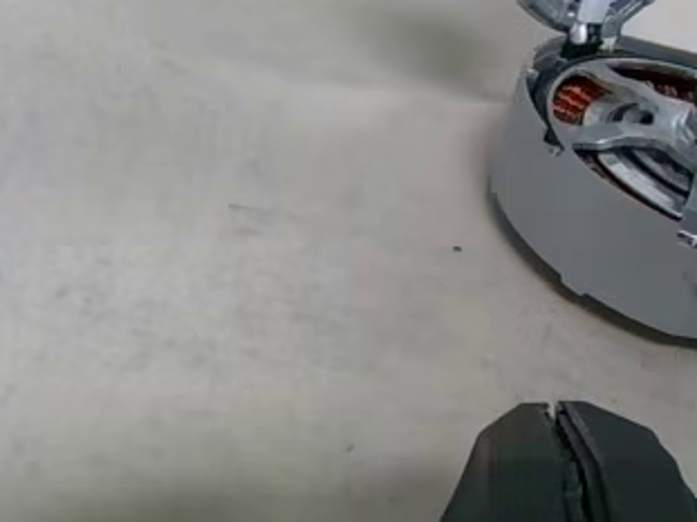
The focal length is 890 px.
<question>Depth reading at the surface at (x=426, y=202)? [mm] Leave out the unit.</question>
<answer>199</answer>
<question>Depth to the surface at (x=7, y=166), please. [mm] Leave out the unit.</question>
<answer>182</answer>
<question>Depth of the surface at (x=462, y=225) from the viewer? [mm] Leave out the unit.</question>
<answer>195</answer>
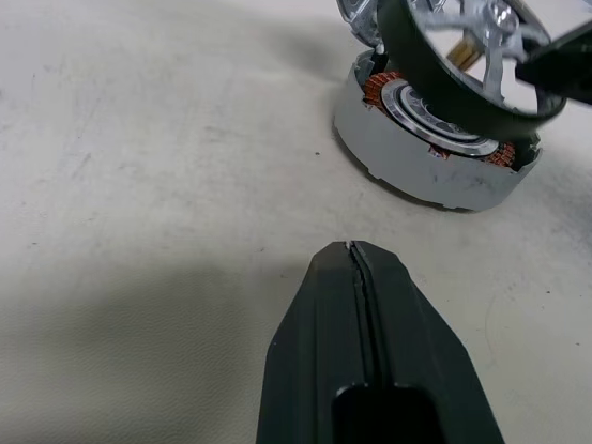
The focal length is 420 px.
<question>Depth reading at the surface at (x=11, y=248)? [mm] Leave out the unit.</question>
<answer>116</answer>
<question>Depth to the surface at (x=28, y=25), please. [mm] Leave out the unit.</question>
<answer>186</answer>
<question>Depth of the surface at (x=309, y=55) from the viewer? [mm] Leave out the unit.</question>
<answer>236</answer>
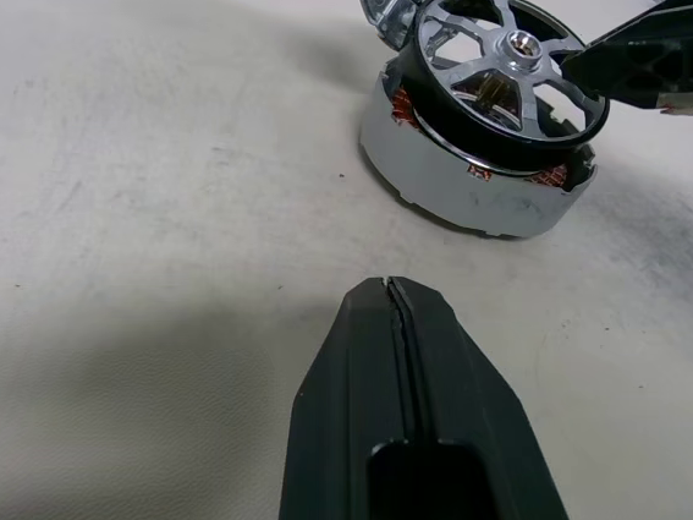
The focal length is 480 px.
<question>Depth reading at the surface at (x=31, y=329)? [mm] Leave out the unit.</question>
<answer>109</answer>
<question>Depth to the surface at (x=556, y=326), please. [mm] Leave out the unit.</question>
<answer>158</answer>
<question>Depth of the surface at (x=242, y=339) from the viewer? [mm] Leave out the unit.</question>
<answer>122</answer>
